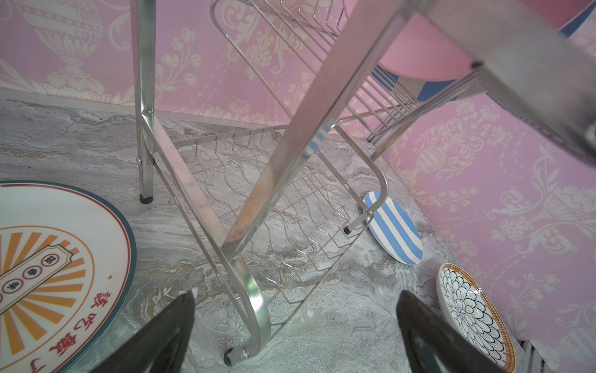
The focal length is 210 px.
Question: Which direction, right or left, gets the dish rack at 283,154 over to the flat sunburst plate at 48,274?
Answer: left

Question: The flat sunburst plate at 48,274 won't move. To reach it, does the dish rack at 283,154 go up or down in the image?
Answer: down

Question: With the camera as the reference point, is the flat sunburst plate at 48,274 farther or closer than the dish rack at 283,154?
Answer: farther

